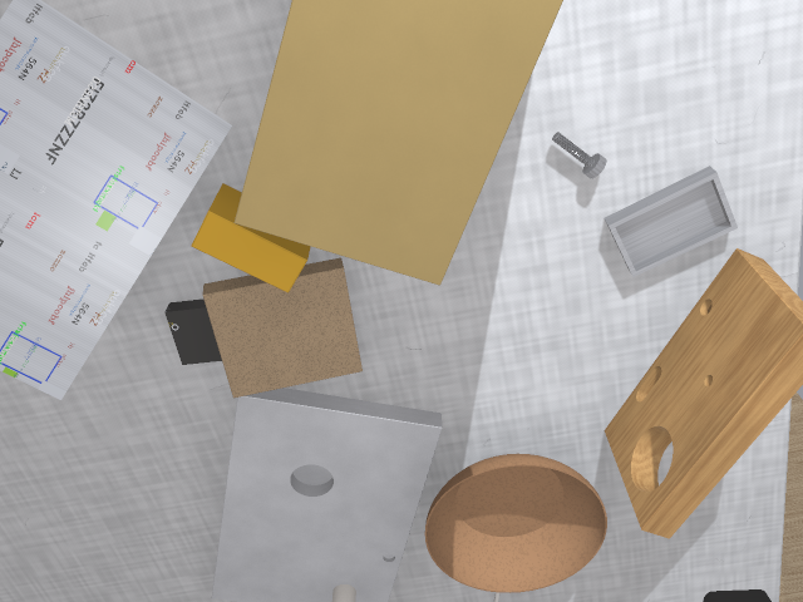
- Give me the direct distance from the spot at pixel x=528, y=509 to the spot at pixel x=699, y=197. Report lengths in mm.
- Approx. 277 mm.
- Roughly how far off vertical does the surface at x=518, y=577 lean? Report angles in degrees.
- Approx. 23 deg.
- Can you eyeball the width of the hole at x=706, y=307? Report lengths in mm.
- Approx. 11 mm.
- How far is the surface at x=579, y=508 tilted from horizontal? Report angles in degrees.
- Approx. 43 deg.
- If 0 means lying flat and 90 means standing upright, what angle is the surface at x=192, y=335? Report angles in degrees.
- Approx. 0 deg.
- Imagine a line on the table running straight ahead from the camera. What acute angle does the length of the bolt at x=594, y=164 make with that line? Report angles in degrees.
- Approx. 53 deg.
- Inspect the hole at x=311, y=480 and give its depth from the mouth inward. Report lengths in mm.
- Approx. 12 mm.
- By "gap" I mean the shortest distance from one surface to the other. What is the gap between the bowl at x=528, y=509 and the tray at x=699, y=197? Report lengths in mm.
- Approx. 146 mm.
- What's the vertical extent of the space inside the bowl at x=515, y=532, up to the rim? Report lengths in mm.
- Approx. 34 mm.
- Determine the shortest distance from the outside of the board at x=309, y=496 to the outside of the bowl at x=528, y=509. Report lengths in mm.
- Approx. 11 mm.
